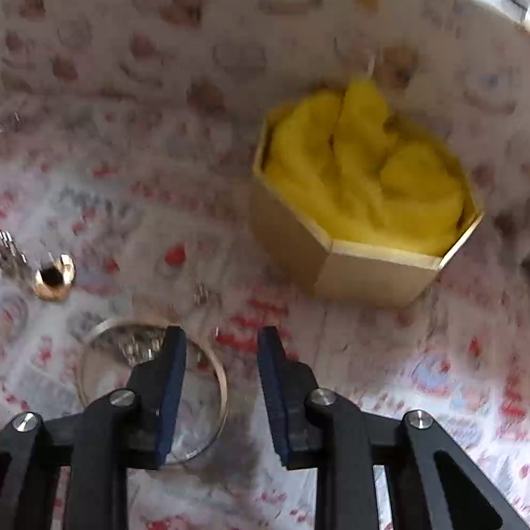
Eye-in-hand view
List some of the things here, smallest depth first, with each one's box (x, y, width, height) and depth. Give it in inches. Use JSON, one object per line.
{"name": "silver earring", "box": [115, 328, 48, 40], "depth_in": 5.3}
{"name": "silver bangle", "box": [76, 317, 153, 149], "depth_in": 5.4}
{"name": "silver earring", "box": [193, 281, 28, 26], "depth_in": 5.8}
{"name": "yellow cloth", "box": [264, 80, 202, 176], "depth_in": 7.0}

